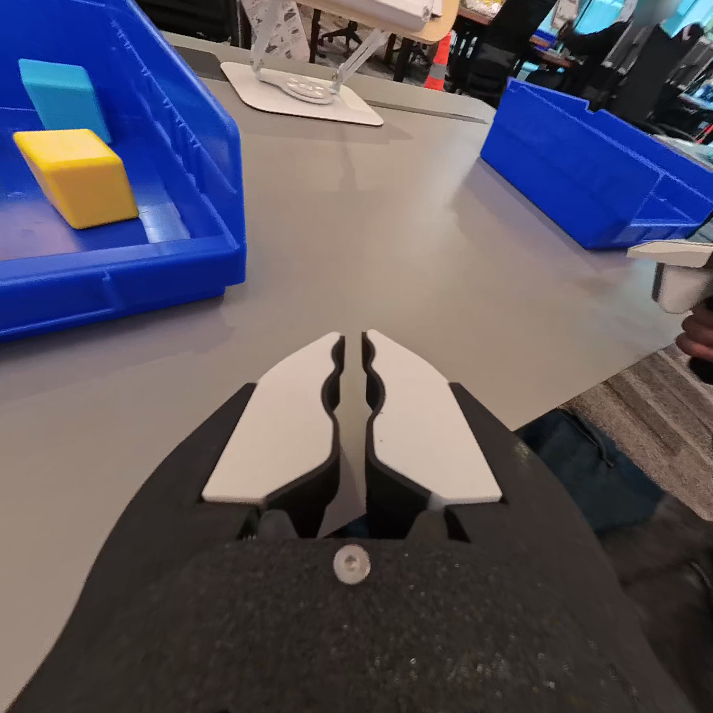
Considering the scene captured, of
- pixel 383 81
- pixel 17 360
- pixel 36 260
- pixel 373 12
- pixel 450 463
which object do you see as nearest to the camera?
pixel 450 463

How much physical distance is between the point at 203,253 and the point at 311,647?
0.164 m

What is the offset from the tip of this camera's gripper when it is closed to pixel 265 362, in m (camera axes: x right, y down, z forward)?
(-0.055, 0.013, 0.042)

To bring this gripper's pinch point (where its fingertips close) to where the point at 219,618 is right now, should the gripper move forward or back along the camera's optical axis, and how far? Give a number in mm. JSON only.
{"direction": "back", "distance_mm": 100}

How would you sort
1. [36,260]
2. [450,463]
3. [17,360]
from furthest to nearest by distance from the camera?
[17,360], [36,260], [450,463]

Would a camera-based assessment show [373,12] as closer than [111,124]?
No

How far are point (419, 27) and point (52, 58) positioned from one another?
15.77 inches

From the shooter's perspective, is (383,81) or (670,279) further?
(383,81)

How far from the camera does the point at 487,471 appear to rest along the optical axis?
0.223 ft

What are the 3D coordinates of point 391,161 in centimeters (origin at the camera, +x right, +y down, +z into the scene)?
(4.9, -27.3, 41.9)

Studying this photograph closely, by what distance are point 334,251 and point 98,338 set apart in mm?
180

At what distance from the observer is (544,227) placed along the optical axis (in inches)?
16.73

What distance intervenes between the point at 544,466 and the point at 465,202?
0.418 meters

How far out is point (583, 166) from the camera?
0.387m

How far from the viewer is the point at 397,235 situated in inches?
12.25

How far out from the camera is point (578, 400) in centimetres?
128.9

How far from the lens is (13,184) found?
0.694 feet

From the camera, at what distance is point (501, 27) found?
216.9cm

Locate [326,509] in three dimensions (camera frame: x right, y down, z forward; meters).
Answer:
(-0.015, 0.075, 0.147)

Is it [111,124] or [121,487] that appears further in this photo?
[111,124]

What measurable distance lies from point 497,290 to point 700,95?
279.67 inches

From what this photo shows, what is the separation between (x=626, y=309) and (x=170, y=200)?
1.579 feet

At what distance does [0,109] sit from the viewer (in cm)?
25.4

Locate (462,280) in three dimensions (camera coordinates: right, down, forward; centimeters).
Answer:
(10.3, -7.4, 29.3)

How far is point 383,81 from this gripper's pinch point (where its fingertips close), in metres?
0.800

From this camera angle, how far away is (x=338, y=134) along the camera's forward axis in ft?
1.391

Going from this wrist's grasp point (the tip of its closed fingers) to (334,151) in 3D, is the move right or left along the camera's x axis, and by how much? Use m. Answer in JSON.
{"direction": "left", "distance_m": 0.028}
